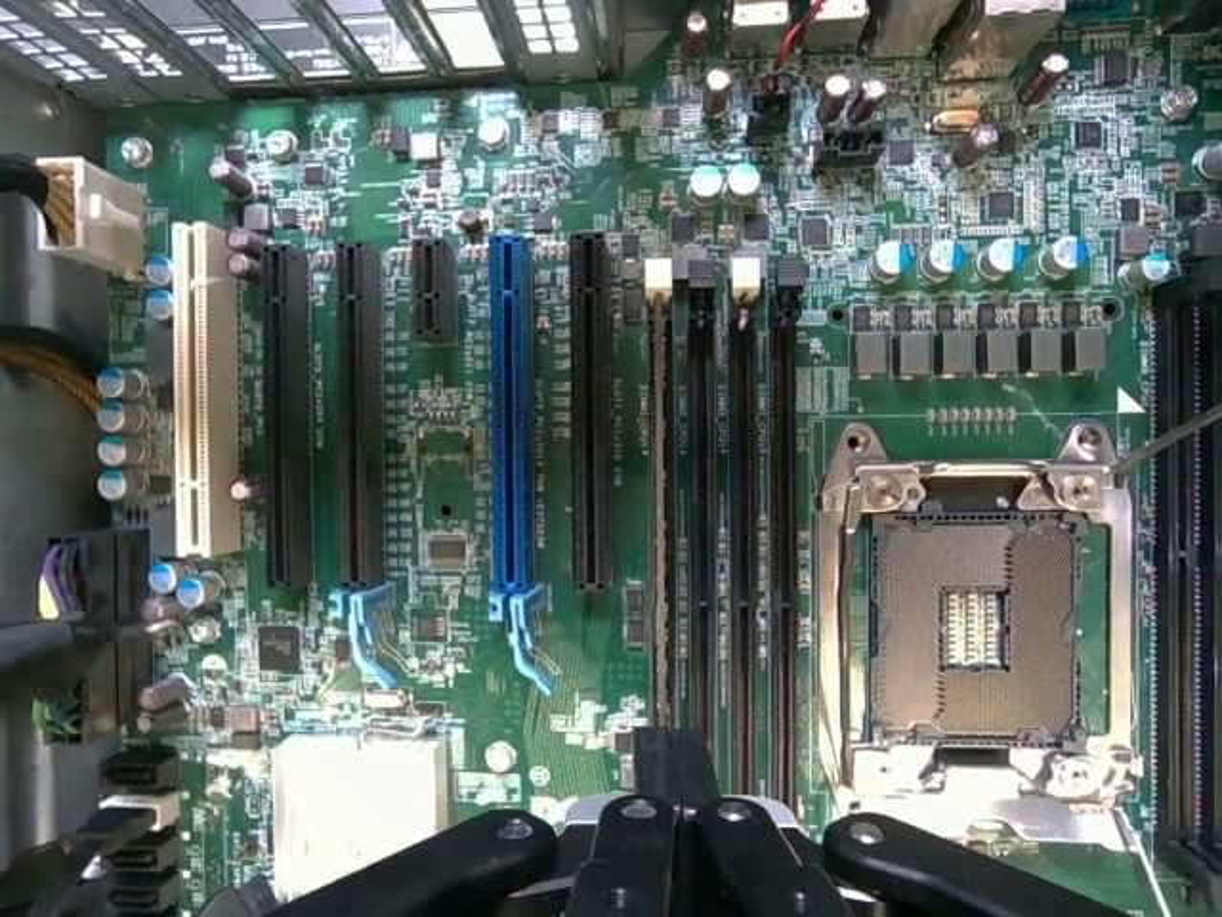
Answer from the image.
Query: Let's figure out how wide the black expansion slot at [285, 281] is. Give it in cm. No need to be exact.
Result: 1cm.
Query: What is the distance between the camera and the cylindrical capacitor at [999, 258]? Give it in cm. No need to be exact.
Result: 18cm.
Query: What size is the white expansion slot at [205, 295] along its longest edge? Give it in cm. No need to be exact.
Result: 9cm.
